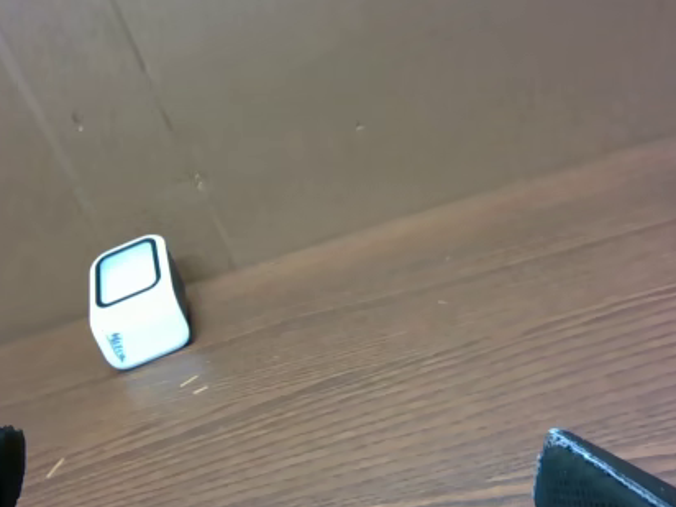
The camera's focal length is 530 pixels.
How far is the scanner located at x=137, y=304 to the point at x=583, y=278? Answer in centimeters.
39.1cm
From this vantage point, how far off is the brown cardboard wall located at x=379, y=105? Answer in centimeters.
58.0cm
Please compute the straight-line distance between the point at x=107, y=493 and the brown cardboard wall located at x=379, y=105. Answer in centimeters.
44.8cm
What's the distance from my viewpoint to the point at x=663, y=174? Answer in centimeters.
53.1cm
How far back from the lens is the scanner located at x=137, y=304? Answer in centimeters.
50.2cm
